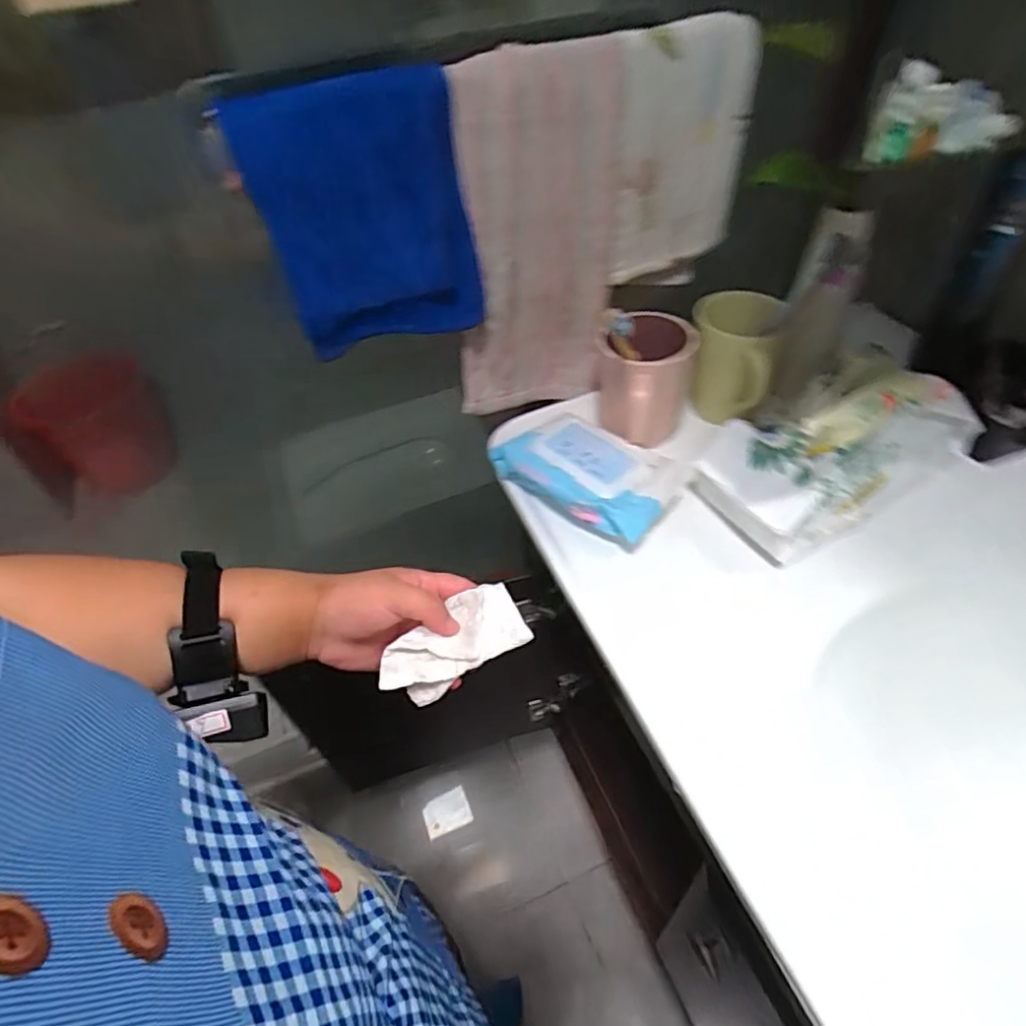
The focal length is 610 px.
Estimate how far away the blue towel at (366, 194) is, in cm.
48.5
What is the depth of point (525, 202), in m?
0.542
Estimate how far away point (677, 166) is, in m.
0.527
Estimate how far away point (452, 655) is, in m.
0.395
